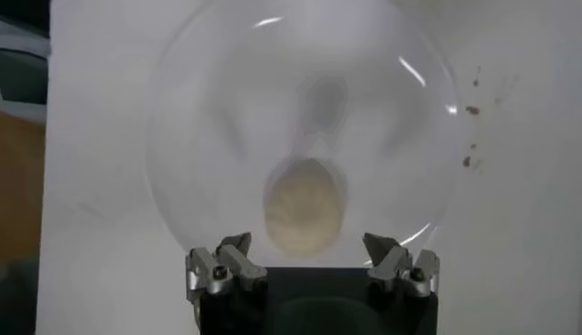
What's the bun's width? Around 9.0 centimetres, I'd say.
